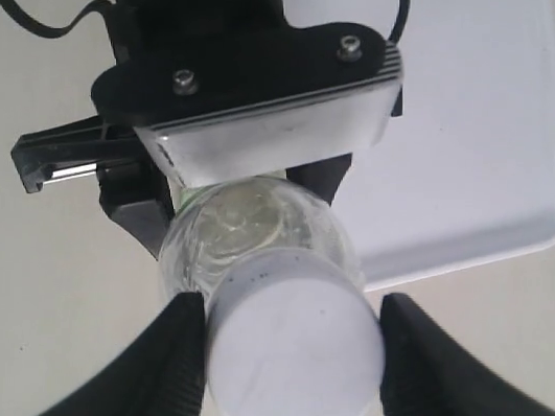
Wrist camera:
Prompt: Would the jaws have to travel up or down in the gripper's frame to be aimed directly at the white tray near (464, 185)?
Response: It's down in the gripper's frame.

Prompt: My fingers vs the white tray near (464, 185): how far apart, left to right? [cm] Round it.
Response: 13 cm to the right.

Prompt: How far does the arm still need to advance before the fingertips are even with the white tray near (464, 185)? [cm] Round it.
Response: The white tray near (464, 185): 24 cm.

